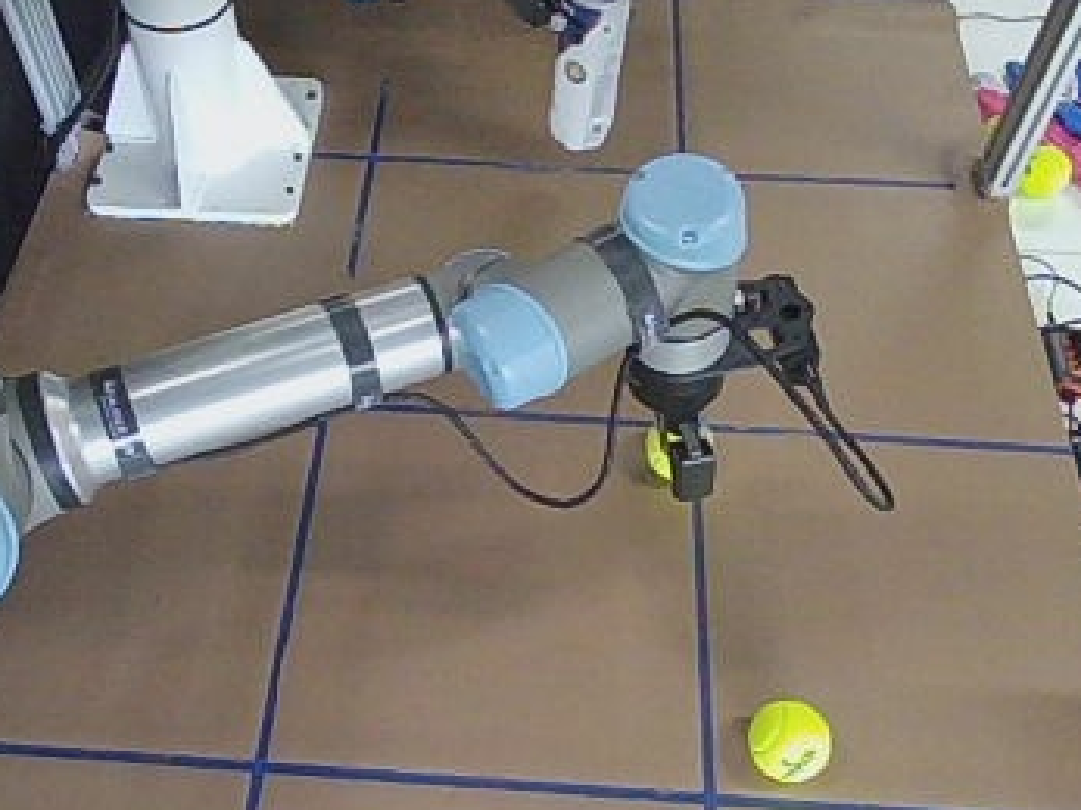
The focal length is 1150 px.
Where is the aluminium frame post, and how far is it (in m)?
(1051, 66), 1.282 m
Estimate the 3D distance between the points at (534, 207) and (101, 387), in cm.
78.3
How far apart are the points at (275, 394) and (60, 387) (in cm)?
14.0
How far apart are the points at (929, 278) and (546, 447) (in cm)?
52.0
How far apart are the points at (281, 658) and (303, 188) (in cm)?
62.7
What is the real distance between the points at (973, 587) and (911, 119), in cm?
70.3
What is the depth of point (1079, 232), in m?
1.55
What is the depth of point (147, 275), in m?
1.36
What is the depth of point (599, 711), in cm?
105.3
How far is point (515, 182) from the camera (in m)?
1.45
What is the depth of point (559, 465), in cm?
120.7
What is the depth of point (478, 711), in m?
1.05
